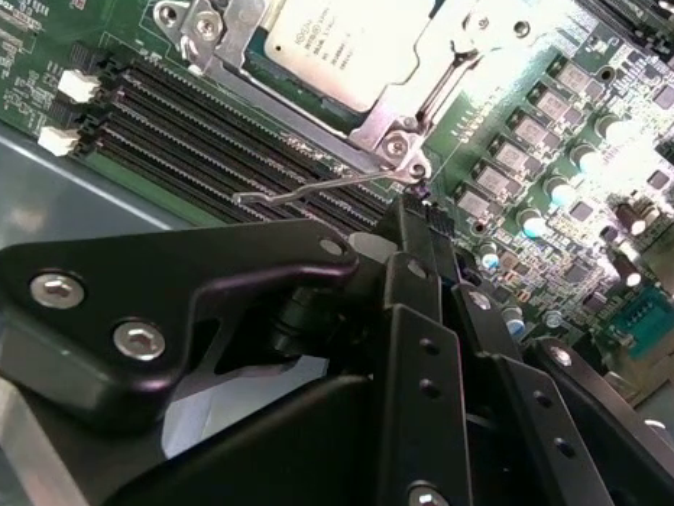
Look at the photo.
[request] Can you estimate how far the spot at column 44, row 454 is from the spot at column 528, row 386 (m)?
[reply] 0.070 m.
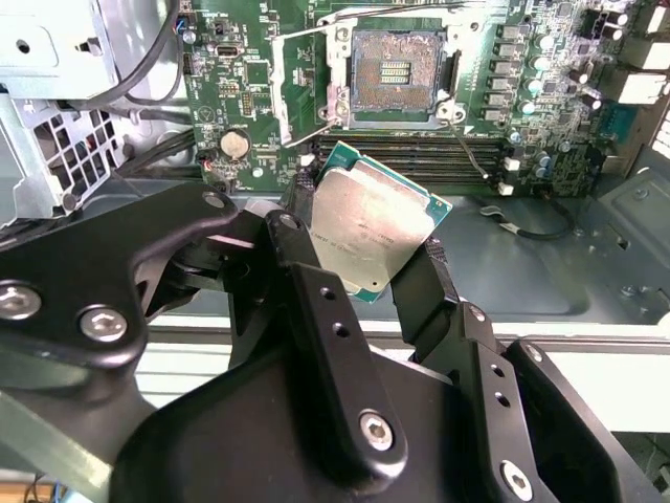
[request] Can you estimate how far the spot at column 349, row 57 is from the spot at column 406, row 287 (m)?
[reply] 0.183 m.
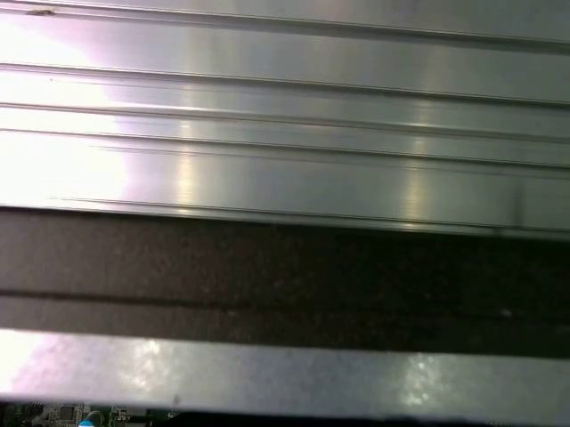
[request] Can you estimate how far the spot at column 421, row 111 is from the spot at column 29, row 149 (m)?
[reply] 0.240 m.
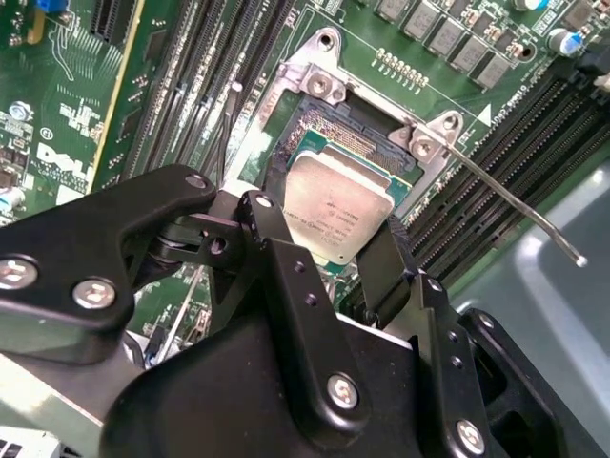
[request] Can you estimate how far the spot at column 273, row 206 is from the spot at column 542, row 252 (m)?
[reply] 0.124 m.
